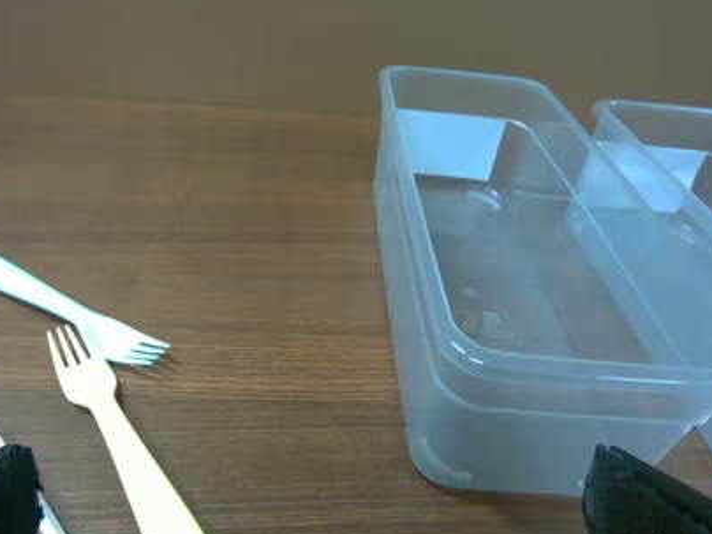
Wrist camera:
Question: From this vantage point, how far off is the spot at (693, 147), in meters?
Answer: ~0.466m

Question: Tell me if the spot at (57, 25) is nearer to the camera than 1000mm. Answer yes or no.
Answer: yes

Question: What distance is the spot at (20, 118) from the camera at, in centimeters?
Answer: ~51.2cm

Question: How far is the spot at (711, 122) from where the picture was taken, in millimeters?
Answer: ~455mm

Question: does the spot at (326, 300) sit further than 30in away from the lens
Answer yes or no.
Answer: no

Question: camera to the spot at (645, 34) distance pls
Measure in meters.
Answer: ~0.592m

